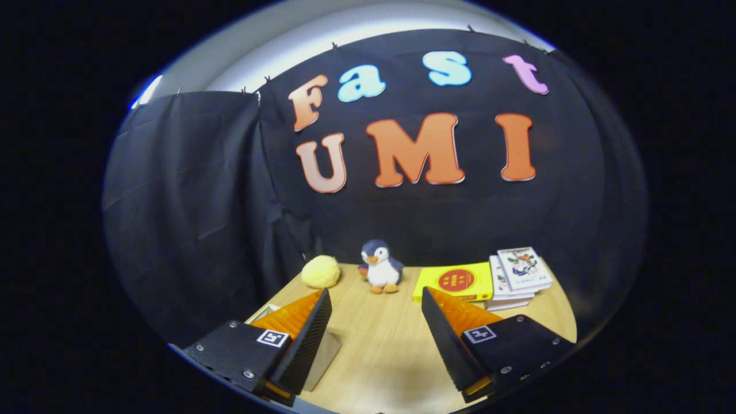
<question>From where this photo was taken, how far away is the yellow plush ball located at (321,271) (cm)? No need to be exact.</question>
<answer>69</answer>
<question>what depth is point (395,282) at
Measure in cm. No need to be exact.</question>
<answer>64</answer>
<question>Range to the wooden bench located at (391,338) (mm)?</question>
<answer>416</answer>
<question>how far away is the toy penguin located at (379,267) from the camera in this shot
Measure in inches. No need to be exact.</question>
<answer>25</answer>
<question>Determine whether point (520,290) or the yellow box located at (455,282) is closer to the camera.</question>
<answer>point (520,290)</answer>
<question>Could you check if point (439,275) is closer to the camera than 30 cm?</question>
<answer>No.</answer>
